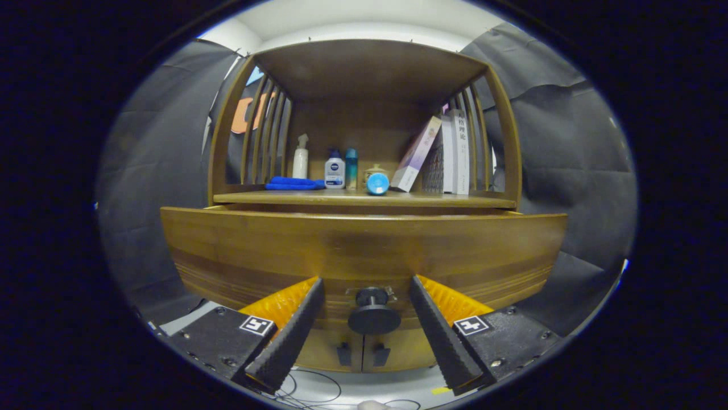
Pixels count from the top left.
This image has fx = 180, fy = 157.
What's the distance to the blue cloth at x=295, y=183 from the camera position? Round it.
44 cm.
Verify: the white spray bottle at x=300, y=156 has smaller depth from the camera than the surface at x=344, y=257.
No.
Okay, the surface at x=388, y=97 versus the surface at x=372, y=281: which one's closer to the camera?
The surface at x=372, y=281.
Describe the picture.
A fisheye view shows a gripper in front of a wooden cabinet with a drawer slightly open and bottles, books and a blue cloth on the shelf above.
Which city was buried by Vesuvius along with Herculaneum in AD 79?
Pompeii was buried by the eruption of Vesuvius.
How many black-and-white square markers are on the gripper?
Two markers.
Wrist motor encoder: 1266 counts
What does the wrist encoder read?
The wrist motor encoder reads 1266 counts.
Is the distance from the camera to the surface at x=455, y=237 greater than the distance to the surface at x=344, y=78?
No.
